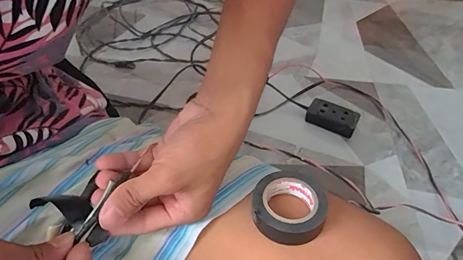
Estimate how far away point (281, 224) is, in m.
0.270
